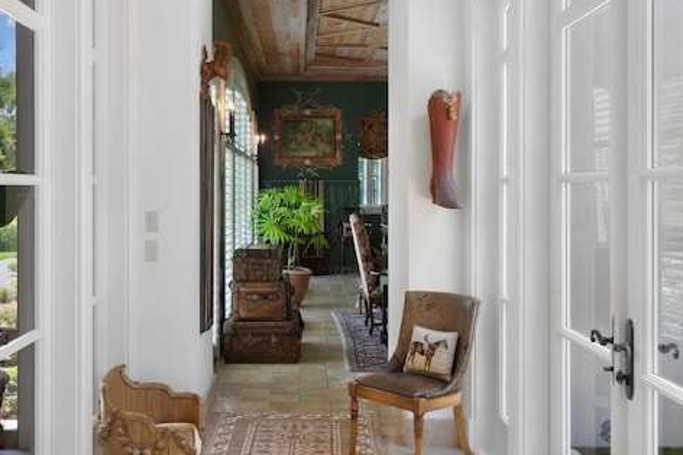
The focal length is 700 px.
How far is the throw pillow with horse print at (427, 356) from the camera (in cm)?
341.8
